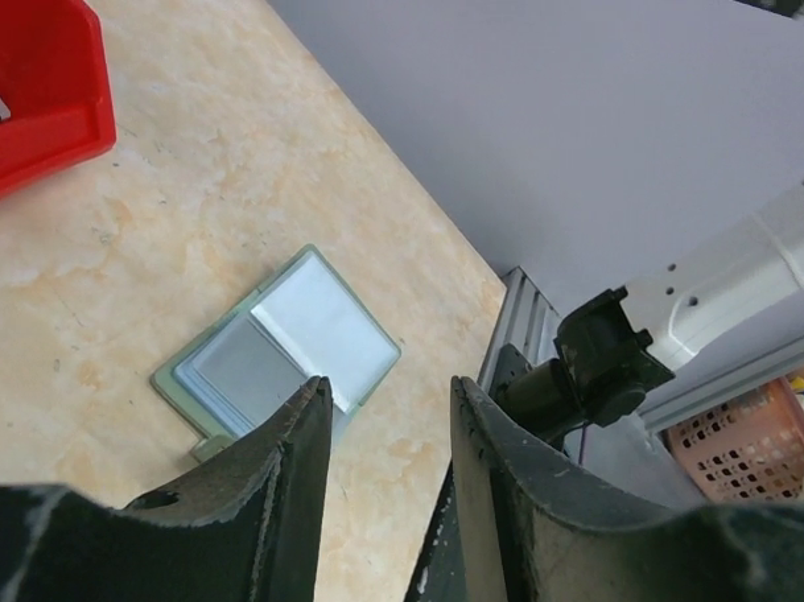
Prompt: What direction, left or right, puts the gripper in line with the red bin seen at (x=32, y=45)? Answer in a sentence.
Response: The side of the gripper that the red bin is on is the left.

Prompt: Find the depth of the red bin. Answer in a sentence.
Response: From the lens, the red bin is about 29.2 cm away.

